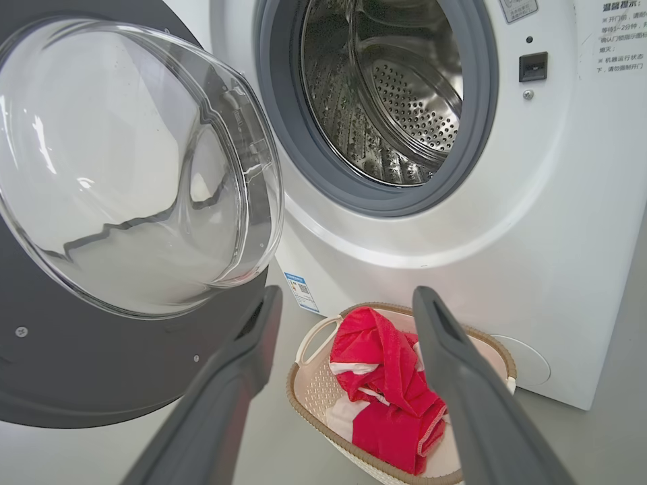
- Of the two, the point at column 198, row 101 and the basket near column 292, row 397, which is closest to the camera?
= point at column 198, row 101
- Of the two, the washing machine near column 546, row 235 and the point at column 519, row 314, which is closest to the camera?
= washing machine near column 546, row 235
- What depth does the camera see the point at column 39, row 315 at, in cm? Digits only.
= 23.0
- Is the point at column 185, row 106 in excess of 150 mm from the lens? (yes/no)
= yes
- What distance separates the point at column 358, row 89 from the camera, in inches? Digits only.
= 28.1
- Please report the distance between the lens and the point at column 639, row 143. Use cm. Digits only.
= 24.1
